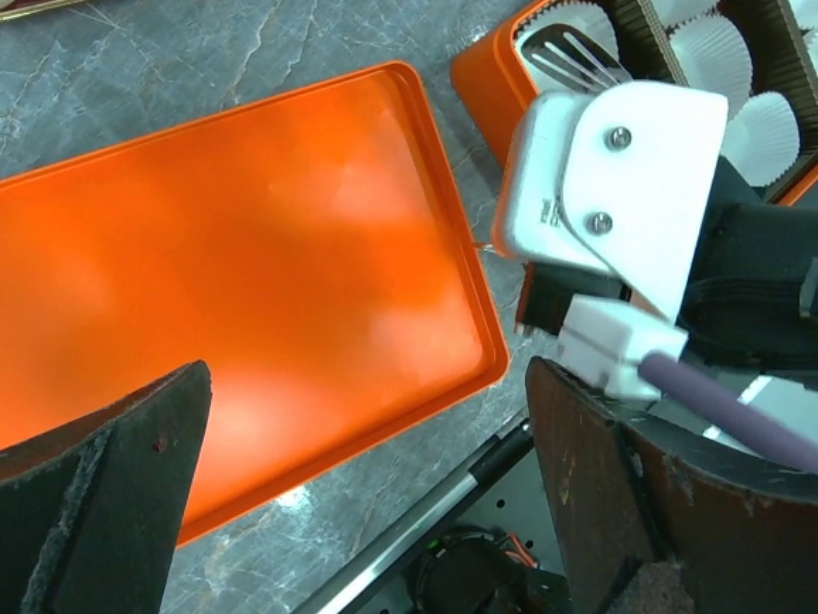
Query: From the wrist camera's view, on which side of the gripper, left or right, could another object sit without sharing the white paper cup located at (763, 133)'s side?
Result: left
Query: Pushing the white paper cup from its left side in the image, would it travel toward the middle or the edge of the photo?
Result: the edge
